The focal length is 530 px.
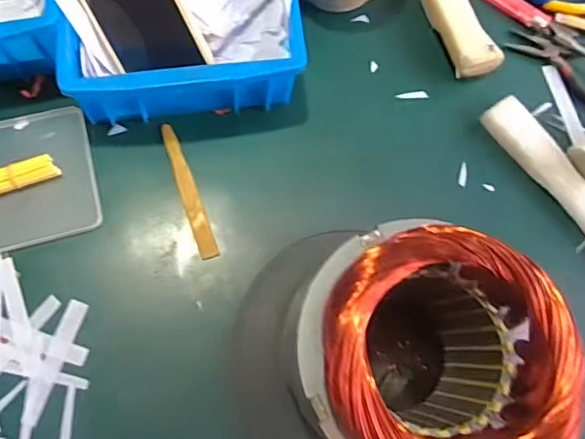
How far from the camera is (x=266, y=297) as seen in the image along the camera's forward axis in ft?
1.482

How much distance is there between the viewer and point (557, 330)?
292mm

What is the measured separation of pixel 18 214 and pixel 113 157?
9.6 centimetres

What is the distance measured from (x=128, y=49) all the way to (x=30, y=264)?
20.3 centimetres

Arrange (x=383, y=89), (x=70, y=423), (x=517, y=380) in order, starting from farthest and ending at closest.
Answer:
(x=383, y=89) → (x=70, y=423) → (x=517, y=380)

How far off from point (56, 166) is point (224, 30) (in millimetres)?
189

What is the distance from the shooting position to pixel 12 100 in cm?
49.7

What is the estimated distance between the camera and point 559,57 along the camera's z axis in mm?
533

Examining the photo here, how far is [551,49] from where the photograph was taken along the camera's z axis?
0.539 meters

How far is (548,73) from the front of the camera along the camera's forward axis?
0.538 m

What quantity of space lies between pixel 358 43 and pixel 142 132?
231 mm

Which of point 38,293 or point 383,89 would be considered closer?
point 38,293

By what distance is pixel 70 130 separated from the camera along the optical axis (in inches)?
18.61

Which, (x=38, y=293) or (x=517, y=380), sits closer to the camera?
(x=517, y=380)

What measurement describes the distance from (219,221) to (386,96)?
0.664 ft

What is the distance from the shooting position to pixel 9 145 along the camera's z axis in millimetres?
464

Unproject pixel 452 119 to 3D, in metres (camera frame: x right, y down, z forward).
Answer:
(0.150, -0.096, 0.515)

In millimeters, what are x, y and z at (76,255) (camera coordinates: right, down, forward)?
(-187, 31, 450)

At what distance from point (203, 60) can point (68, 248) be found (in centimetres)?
20.0

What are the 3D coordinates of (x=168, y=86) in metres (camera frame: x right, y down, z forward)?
(-0.107, -0.114, 0.440)

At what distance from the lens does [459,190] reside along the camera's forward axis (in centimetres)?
50.7

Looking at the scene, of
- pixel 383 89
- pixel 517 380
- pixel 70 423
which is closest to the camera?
pixel 517 380
